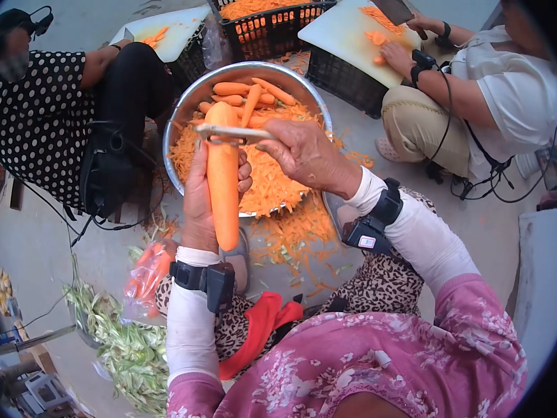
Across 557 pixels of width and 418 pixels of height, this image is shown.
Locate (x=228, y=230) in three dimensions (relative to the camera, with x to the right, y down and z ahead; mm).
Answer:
(-62, 26, 260)

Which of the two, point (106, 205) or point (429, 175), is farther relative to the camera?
point (429, 175)

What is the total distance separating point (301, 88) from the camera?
2.127 feet

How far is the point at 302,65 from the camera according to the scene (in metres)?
0.79

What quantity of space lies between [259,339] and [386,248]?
0.28m

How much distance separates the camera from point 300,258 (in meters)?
0.73

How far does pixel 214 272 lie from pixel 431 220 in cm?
29.6

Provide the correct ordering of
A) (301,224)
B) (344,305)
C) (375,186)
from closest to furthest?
(375,186), (344,305), (301,224)

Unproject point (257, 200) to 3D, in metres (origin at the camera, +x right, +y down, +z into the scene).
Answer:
(-0.060, -0.024, 0.597)

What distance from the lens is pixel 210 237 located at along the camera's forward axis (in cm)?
27.8

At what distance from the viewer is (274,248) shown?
2.407ft

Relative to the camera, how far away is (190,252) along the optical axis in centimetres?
26.3

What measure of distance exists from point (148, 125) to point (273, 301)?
2.950ft

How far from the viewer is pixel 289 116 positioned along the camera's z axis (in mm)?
711

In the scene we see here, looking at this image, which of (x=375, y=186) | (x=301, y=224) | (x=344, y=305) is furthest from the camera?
(x=301, y=224)

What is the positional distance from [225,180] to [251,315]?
0.26 metres

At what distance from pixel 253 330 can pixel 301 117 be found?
2.117 ft

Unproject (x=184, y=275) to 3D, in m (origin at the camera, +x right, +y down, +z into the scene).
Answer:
(-0.125, 0.090, 0.258)

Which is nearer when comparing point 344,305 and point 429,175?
point 344,305

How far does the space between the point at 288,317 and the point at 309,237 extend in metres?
0.33

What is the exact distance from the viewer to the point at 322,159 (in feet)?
0.77

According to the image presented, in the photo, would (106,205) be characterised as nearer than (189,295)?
No

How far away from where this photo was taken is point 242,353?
321mm
